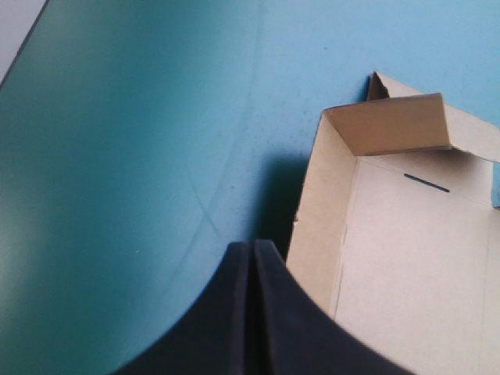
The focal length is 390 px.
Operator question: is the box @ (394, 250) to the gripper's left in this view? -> No.
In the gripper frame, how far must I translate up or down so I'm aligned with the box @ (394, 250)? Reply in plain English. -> The TCP, moving up or down in gripper coordinates to center on the box @ (394, 250), needs to go 14.5 centimetres down.
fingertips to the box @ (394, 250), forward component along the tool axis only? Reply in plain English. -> The approach depth from the fingertips to the box @ (394, 250) is about 23.6 centimetres.
